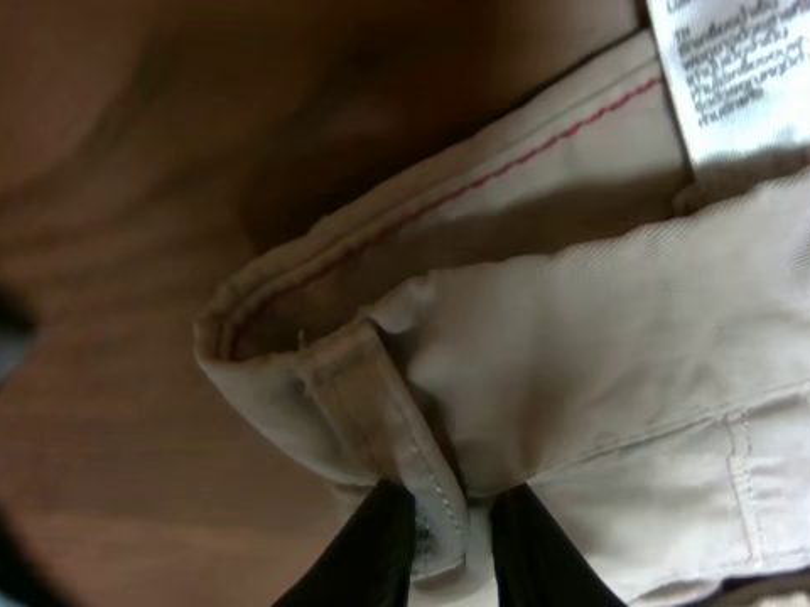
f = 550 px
Q1. Tell me the up/down offset of the white tag relative to the end effector's line of sight in the wrist image. No need to be exact.
A1. 7 centimeters up

Q2. Checking alignment with the white tag: does the arm go left or right?
A2. Right

